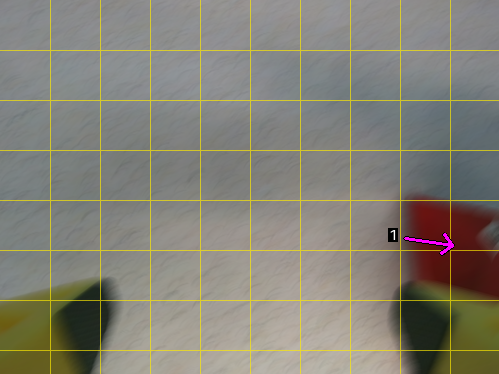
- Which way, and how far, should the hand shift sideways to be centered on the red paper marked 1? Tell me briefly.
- About 18.4cm to the right.
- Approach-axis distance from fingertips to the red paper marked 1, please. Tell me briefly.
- About 15.9cm.
